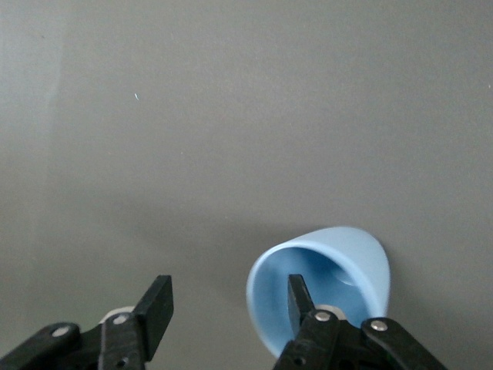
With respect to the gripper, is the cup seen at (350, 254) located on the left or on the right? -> Right!
